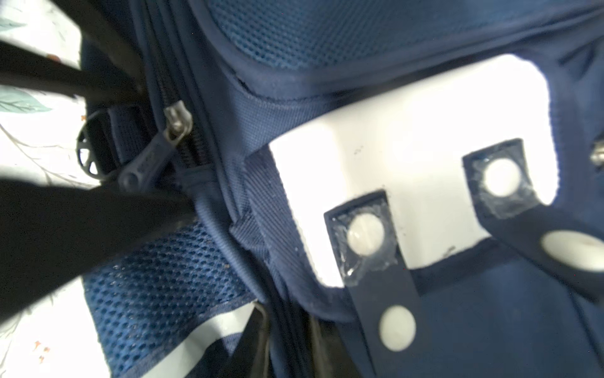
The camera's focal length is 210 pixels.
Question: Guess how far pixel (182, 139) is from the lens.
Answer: Around 8.7 cm.

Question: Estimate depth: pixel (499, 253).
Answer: Maybe 8.4 cm.

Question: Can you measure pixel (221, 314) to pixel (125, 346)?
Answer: Somewhere around 3.6 cm.

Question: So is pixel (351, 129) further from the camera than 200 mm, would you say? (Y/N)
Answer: N.

